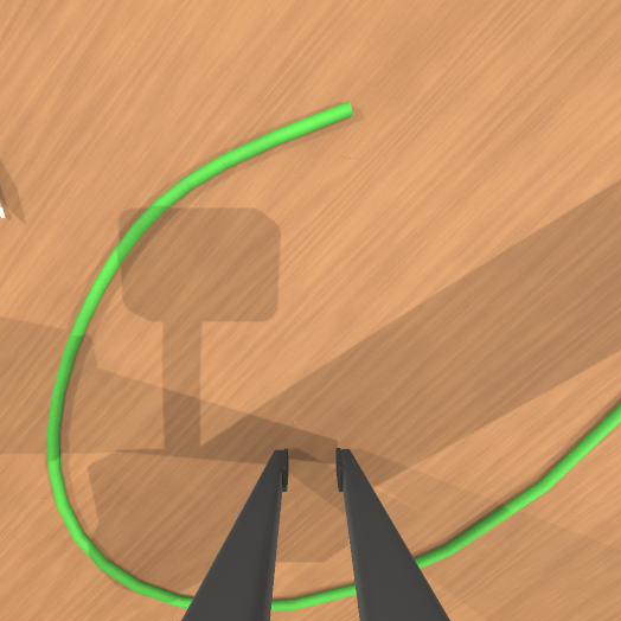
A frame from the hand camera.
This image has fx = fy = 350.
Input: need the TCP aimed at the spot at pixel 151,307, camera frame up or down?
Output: up
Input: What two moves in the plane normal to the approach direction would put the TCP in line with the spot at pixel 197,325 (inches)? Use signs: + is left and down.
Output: +1.9, -2.4
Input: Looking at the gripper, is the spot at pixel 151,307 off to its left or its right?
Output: left
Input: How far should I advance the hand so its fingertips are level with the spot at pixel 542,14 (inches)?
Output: 0.3
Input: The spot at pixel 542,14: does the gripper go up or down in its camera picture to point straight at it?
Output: up
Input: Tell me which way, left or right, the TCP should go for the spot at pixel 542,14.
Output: right
